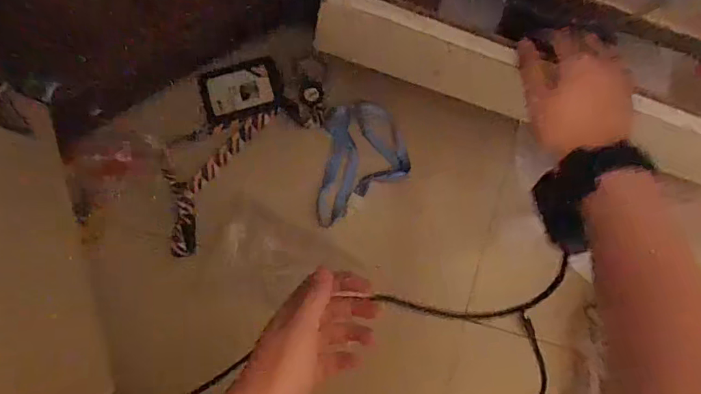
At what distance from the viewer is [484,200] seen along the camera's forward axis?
2.152ft

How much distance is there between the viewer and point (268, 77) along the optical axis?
2.079 feet

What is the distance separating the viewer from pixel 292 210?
2.073 feet

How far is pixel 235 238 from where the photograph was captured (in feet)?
2.030

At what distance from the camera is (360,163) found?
65.4cm

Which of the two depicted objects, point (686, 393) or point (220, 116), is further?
point (220, 116)

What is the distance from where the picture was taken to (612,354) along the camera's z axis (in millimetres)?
329

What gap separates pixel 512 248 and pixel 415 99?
0.239 meters

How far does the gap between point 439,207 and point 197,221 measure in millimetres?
320

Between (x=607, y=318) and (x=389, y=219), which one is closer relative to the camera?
(x=607, y=318)

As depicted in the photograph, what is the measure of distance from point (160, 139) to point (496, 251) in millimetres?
464

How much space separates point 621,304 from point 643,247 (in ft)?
0.139

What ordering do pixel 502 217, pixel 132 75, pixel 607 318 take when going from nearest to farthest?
pixel 607 318
pixel 132 75
pixel 502 217

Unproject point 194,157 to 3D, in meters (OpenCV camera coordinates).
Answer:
(-0.199, -0.050, 0.625)

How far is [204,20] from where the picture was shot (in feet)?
1.991

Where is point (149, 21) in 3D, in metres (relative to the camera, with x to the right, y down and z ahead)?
(-0.240, -0.210, 0.583)

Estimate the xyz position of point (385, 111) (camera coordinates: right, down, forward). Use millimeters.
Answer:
(46, -113, 645)

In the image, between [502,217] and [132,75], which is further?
[502,217]

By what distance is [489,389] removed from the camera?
688mm

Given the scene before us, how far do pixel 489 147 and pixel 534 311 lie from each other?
237 mm

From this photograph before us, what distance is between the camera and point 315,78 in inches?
24.86

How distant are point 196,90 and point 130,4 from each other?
12.0 centimetres

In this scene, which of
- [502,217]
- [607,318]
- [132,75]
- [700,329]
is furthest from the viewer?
[502,217]
